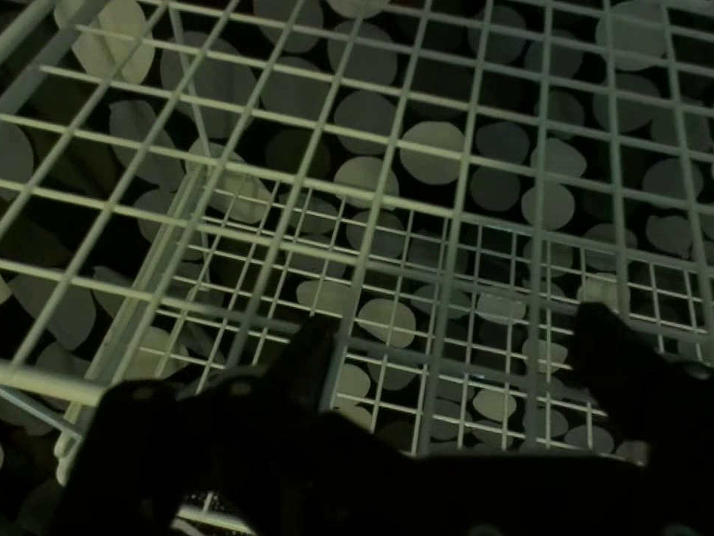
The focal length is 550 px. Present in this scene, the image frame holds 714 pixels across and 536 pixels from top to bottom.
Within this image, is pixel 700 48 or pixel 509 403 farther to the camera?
pixel 509 403

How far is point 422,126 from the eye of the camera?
1.398 ft

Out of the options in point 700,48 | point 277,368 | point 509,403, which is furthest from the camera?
point 509,403

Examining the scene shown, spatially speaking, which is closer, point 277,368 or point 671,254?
point 277,368

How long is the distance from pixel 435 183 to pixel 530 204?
7.8cm

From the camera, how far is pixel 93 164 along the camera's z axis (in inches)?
19.29

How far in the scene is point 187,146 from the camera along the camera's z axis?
456mm

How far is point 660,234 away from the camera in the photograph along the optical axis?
428mm

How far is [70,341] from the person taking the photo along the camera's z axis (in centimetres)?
58.8

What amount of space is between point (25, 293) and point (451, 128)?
46.5cm

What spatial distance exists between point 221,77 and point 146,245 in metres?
0.180

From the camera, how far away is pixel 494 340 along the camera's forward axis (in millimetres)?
502

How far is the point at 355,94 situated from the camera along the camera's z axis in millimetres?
417

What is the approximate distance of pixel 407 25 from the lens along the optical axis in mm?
385

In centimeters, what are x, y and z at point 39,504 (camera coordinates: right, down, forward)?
(-38.9, 29.0, 66.0)

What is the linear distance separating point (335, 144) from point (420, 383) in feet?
0.783

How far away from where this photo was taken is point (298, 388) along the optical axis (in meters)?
0.118

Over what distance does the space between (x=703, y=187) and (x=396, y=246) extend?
244 mm

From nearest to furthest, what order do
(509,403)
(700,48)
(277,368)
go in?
(277,368) → (700,48) → (509,403)

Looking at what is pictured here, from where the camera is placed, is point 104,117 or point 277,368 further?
point 104,117

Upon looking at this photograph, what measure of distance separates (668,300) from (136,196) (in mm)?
472

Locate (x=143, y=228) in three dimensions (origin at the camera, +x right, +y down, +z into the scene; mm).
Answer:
(-199, -36, 505)

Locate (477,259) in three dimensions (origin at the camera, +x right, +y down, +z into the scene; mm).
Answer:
(102, -7, 465)
